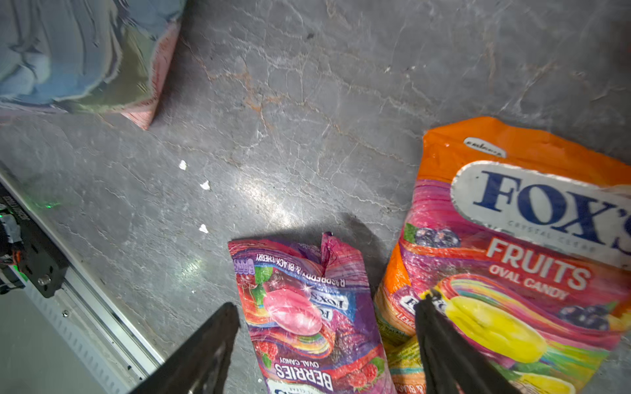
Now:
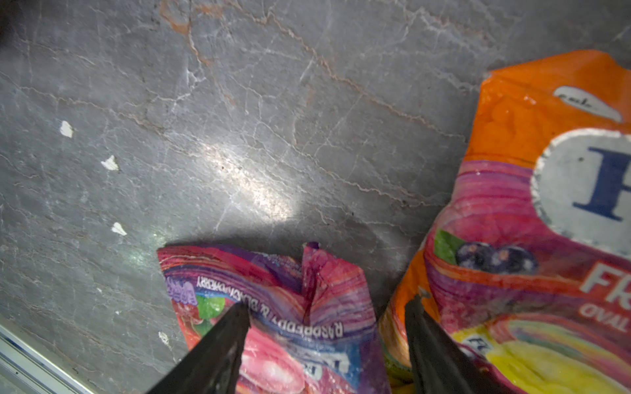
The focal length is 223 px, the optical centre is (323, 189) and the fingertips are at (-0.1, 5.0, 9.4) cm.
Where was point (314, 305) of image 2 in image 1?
[327, 267]
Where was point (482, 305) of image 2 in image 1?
[433, 270]
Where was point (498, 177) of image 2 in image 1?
[433, 188]
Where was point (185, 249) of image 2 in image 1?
[247, 240]
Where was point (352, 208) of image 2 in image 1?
[354, 213]
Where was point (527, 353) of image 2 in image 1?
[467, 305]
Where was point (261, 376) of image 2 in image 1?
[293, 326]
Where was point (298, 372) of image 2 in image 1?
[318, 318]
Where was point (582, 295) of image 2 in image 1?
[489, 259]
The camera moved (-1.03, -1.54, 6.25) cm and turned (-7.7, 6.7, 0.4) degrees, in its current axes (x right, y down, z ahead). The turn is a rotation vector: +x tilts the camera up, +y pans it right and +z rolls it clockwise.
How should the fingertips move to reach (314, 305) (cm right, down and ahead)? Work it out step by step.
Same point in image 1: (327, 267)
Lens distortion: small
Corrected for the turn = (327, 267) rotated by (7.7, -6.7, -0.4) degrees = (302, 235)
Disparity in y = 235 - 305 = -70 px
Pixels from centre = 235 - 189 = 46 px
Depth = (focal length × move down - pixels from centre × move ahead) / disparity = (223 × (-1.54) - 46 × 6.25) / (-70) = (-343.42 - 287.5) / (-70) = -630.92 / (-70) = 9.0 cm
Right of the camera ≈ -0.4 cm
Down from the camera ≈ 4.4 cm
From the fingertips = (right, down, depth) - fingertips = (-0.4, 4.4, 9.0) - (-0.1, 5.0, 9.4) = (-0.3, -0.6, -0.4) cm
If I closed now, would that point be between the fingertips? yes
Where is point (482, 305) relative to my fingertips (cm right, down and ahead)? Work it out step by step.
Same point in image 1: (433, 270)
Lens distortion: small
Corrected for the turn = (433, 270) rotated by (7.7, -6.7, -0.4) degrees = (399, 234)
Disparity in x = 399 - 482 = -83 px
Pixels from centre = 399 - 323 = 76 px
Depth = (focal length × move right - pixels from centre × move ahead) / disparity = (223 × (-1.03) - 76 × 6.25) / (-83) = (-229.69 - 475) / (-83) = -704.69 / (-83) = 8.5 cm
Right of the camera ≈ 6.0 cm
Down from the camera ≈ 4.2 cm
From the fingertips = (right, down, depth) - fingertips = (6.0, 4.2, 8.5) - (-0.1, 5.0, 9.4) = (6.1, -0.8, -0.9) cm
If I closed now, would that point be between the fingertips? no
